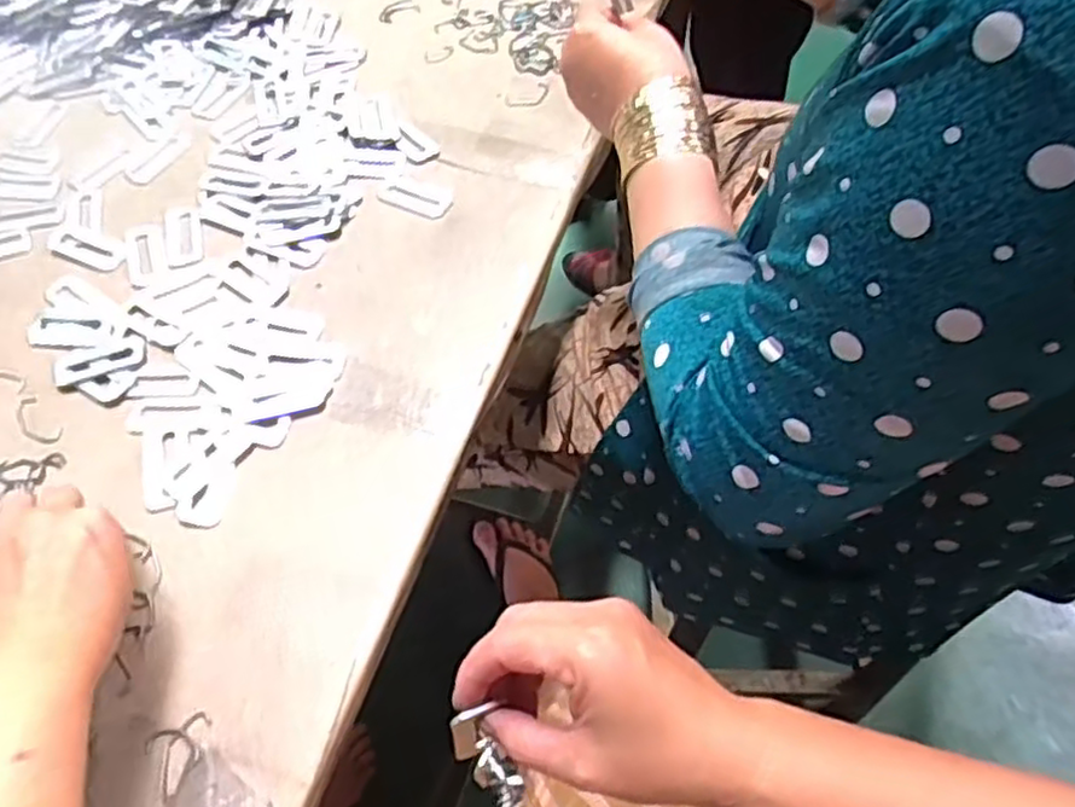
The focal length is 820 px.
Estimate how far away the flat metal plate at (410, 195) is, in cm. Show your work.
Opposite edges: (381, 185), (450, 208)
True span ≈ 5.7 cm
Span in the image = √((450 - 381)² + (208 - 185)²) = 73 px
Distance = focal length × true span / span in the image = 820 × 5.7 / 73 = 64.0 cm
